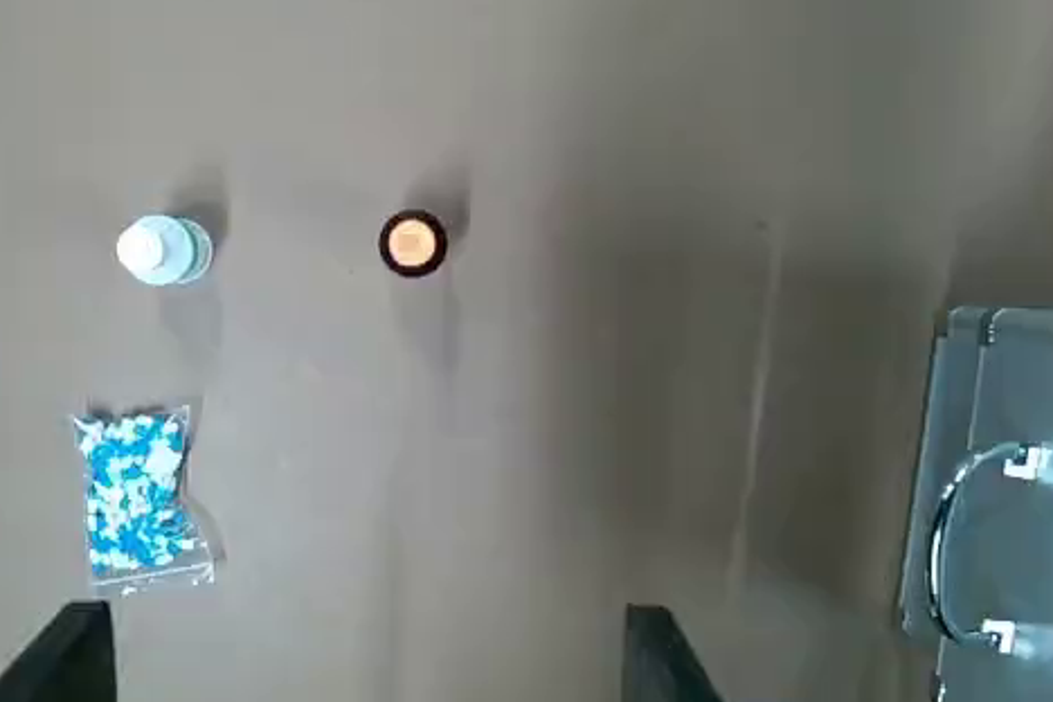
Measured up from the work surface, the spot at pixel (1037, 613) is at 8 inches.
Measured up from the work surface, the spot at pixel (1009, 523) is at 7 inches.
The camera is 25 inches above the work surface.
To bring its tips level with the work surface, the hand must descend 19 inches.
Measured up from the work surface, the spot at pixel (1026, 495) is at 7 inches.
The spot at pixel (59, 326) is 0 inches above the work surface.
